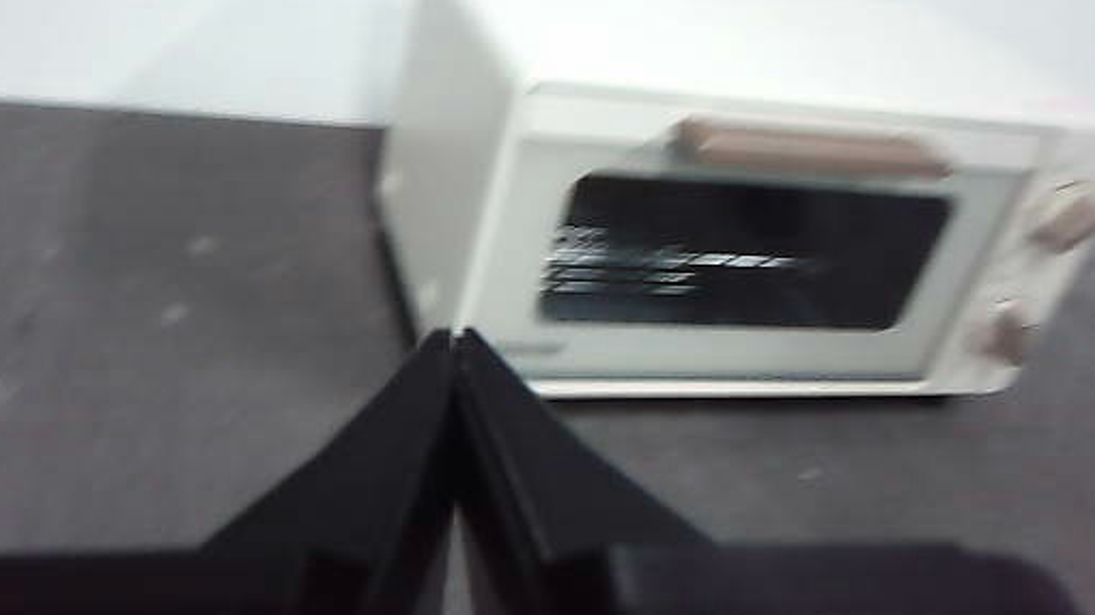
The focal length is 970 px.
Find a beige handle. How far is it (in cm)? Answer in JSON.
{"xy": [721, 142], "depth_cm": 42.8}
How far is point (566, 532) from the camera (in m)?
0.080
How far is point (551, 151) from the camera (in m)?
0.439
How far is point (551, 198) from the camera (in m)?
0.454
